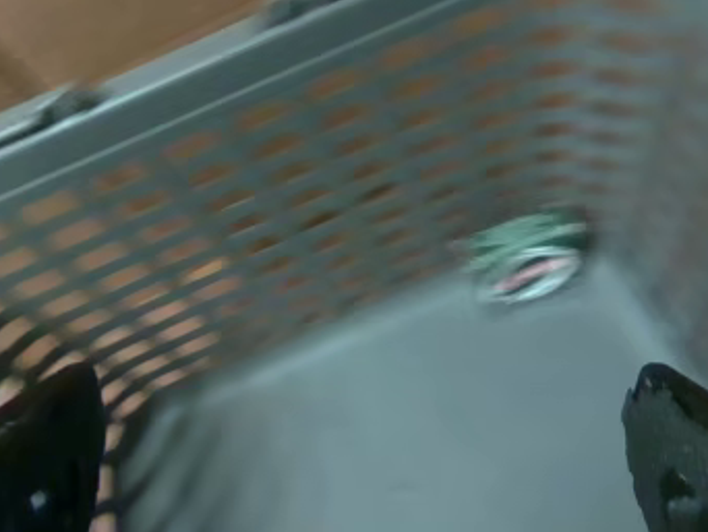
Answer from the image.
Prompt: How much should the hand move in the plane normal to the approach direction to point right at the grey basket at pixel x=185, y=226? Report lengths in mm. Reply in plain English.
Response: Aligning the claw with the grey basket at pixel x=185, y=226 in the gripper frame takes 89 millimetres to the left and 108 millimetres down.

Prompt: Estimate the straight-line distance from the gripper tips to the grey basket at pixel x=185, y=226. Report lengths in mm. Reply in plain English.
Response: The fingertips are 266 millimetres from the grey basket at pixel x=185, y=226.

